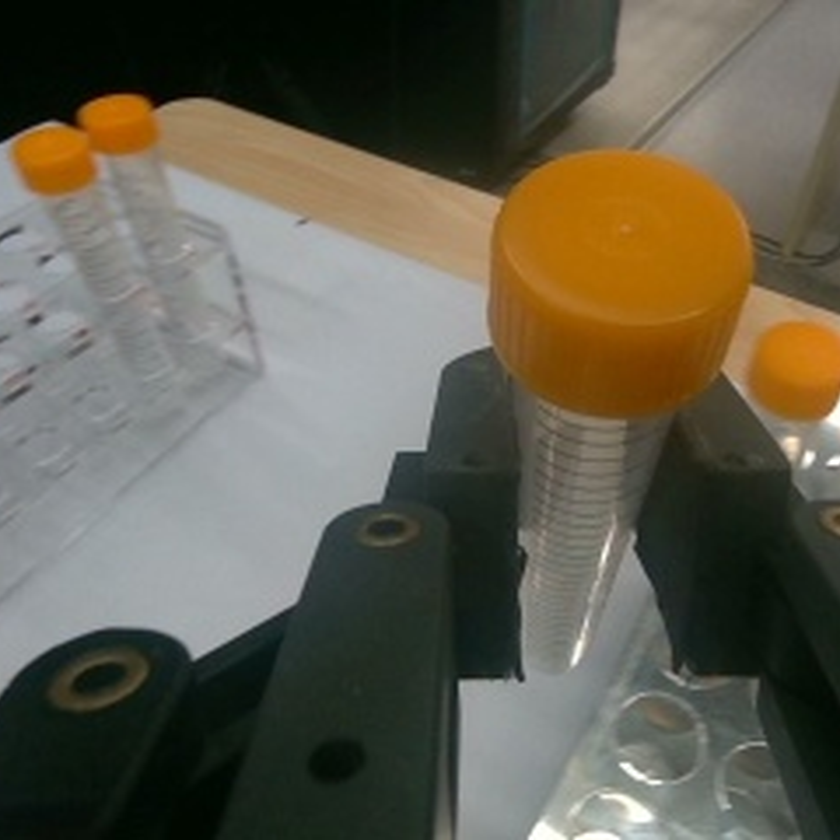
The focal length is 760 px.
Operator: Left or right: which way does the orange screw cap at (803, 362) travel to reach the bright orange cap at (621, 250) in this shot?
Robot: Left.
Operator: Moving the orange screw cap at (803, 362) so it sits at the bright orange cap at (621, 250): farther from the camera, or closer to the camera?
Robot: Closer.
Operator: Does the bright orange cap at (621, 250) measure under 30 mm across? Return a boolean.
Robot: True
